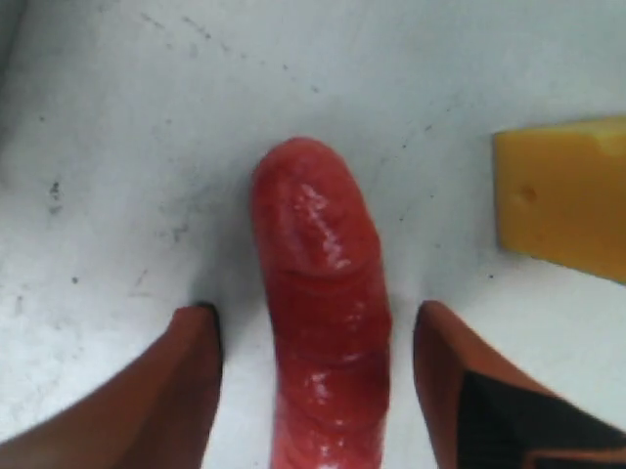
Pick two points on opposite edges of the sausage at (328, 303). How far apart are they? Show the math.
Real size ~ 2.6 cm
Opposite edges: (269, 308), (386, 299)
Size in the image = sqrt((386 - 269)**2 + (308 - 299)**2) = 117 px
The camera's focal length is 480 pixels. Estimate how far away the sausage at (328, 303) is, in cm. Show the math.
Distance from the camera = focal length * real size / size in the image = 480 * 2.6 / 117 = 10.7 cm
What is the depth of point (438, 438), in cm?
10.0
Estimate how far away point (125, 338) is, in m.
0.119
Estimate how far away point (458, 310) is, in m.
0.133
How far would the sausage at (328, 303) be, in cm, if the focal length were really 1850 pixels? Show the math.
Distance from the camera = focal length * real size / size in the image = 1850 * 2.6 / 117 = 41.1 cm
